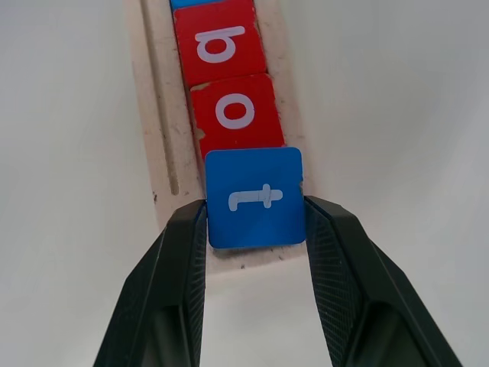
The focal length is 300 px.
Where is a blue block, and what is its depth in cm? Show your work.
Pixel: (255, 200)
Edges: (253, 149), (257, 246)
Span in the image = √((257 − 253)² + (246 − 149)²) = 97 px
Physical span ≈ 3.1 cm
Depth = focal length × physical span / span in the image = 300 × 3.1 / 97 = 9.6 cm
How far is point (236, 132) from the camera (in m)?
0.110
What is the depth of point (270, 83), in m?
0.112
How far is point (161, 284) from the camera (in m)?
0.061
